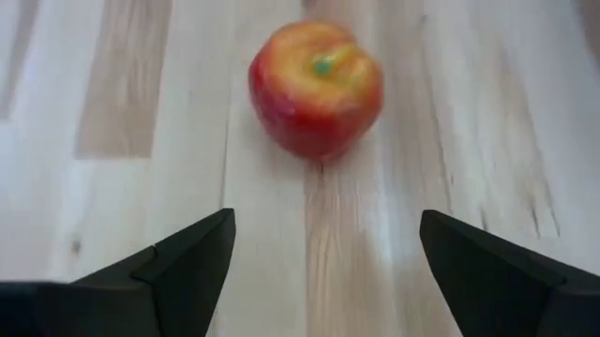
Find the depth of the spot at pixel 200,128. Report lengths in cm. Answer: About 17.4 cm.
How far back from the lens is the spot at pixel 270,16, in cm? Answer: About 19.4 cm.
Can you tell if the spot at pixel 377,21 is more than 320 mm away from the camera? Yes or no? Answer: No.
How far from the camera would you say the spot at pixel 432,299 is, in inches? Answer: About 5.8 in.
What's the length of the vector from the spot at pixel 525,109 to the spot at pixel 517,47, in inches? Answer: About 1.7 in.
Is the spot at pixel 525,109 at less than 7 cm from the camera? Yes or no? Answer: No.
